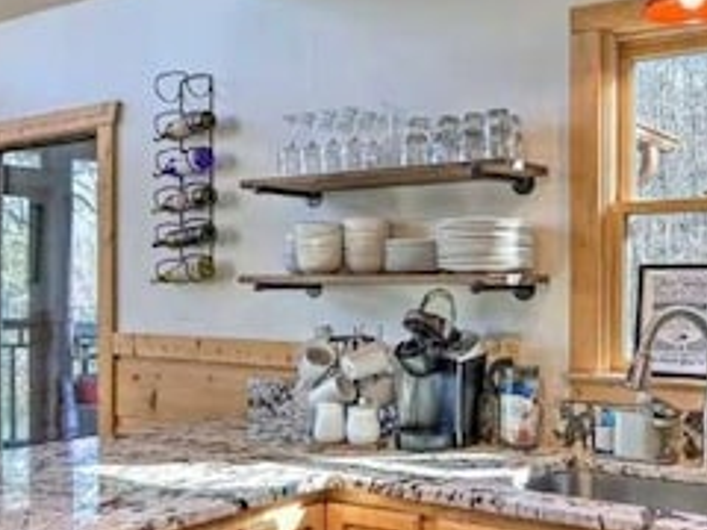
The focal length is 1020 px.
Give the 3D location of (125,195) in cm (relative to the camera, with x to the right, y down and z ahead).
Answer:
(-84, -26, 395)

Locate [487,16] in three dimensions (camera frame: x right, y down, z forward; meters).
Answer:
(0.39, -0.70, 2.88)

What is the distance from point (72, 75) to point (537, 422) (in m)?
2.49

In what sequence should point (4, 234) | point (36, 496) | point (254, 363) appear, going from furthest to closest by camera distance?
1. point (4, 234)
2. point (254, 363)
3. point (36, 496)

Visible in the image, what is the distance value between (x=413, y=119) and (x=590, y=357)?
2.89 ft

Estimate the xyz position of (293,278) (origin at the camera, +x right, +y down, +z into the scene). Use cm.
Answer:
(-18, 4, 318)

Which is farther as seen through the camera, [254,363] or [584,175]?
[254,363]

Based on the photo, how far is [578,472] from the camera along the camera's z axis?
7.92ft

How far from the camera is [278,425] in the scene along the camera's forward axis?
318cm

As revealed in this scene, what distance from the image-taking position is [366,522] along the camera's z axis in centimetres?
227

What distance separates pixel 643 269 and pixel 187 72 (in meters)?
1.88

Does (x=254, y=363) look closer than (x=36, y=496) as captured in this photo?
No

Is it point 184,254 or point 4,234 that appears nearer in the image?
point 184,254

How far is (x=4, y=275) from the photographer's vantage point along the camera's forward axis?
15.5 ft

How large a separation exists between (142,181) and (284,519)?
1951 millimetres

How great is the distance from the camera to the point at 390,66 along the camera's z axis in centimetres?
312

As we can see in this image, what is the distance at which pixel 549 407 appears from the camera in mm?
2693

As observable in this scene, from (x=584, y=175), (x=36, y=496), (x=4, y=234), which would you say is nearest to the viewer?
(x=36, y=496)

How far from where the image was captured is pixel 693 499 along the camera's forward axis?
2241mm

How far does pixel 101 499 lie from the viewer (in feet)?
6.92

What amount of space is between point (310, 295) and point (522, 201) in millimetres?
844

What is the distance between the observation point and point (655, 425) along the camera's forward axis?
240cm

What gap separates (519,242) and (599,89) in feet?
1.48
